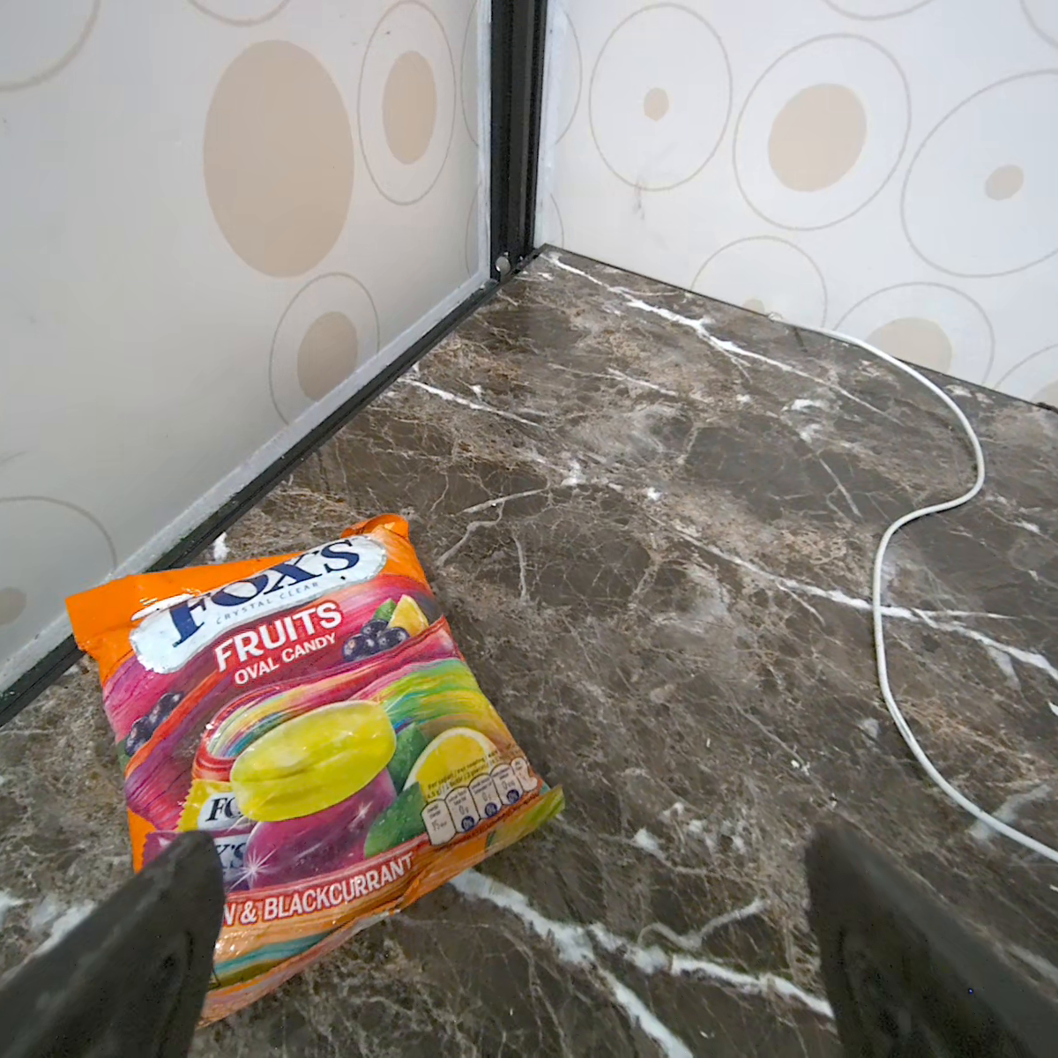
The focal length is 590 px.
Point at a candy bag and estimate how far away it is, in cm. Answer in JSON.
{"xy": [310, 733], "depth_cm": 19.9}
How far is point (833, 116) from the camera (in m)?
0.38
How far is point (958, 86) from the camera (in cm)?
34.2
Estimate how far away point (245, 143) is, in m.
0.30
